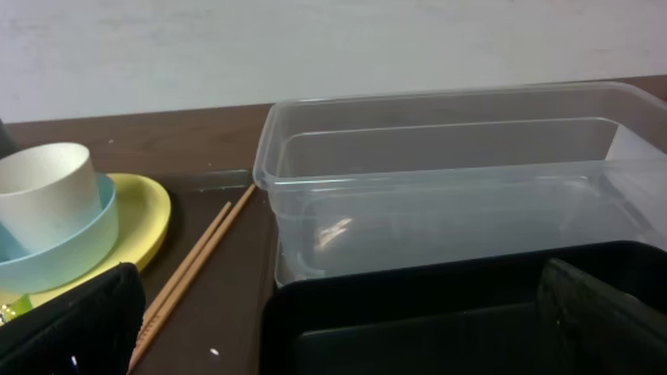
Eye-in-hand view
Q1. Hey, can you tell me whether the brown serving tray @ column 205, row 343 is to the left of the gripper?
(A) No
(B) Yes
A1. (B)

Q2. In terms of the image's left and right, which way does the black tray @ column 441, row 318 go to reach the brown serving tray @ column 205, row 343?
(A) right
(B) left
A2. (B)

